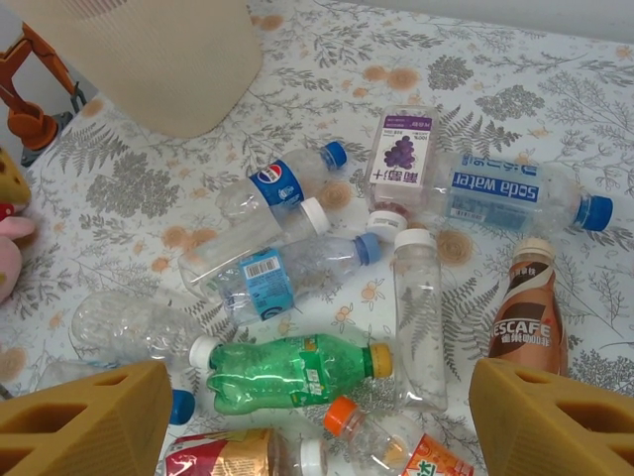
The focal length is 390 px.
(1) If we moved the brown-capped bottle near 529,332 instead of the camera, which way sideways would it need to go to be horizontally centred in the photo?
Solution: Left
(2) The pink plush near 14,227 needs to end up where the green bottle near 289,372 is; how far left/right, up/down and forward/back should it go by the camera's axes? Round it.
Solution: Right: 15 in, down: 5 in, back: 7 in
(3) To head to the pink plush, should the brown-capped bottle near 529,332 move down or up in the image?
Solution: Up
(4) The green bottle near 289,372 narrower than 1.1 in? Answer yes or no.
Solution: No
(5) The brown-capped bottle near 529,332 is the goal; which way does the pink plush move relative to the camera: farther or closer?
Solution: Closer
